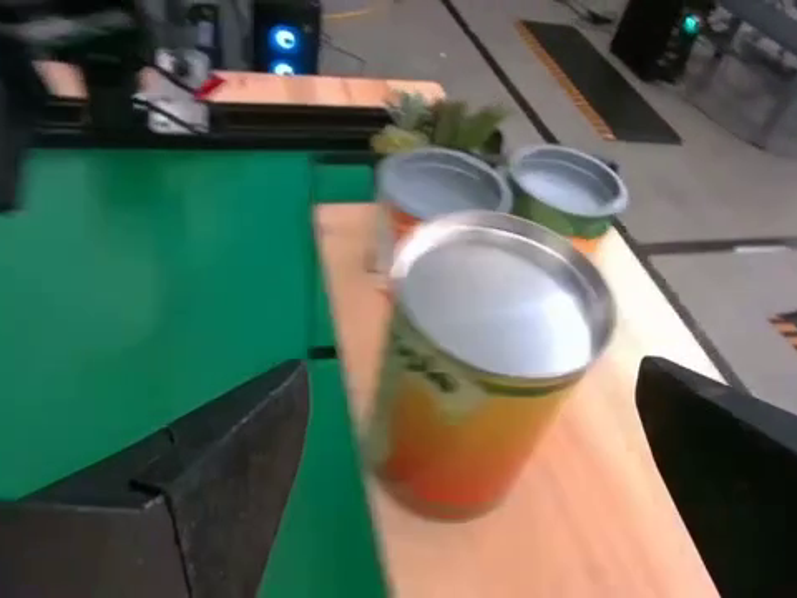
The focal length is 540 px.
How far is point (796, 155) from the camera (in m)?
2.84
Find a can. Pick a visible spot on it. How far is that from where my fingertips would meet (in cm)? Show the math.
Where the fingertips would meet: pixel (490, 393), depth ~ 10.9 cm
Can: pixel (570, 191), depth ~ 29.4 cm
Forward = object depth - fingertip depth = 29.4 - 10.9 = 18.5 cm
Right of the fingertips ~ 6.1 cm
Down from the fingertips ~ -7.8 cm
Distance = sqrt(forward**2 + right**2 + down**2) = sqrt(18.5**2 + 6.1**2 + (-7.8)**2) = 21.0 cm
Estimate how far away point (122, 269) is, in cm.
45.9
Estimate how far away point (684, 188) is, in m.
2.36
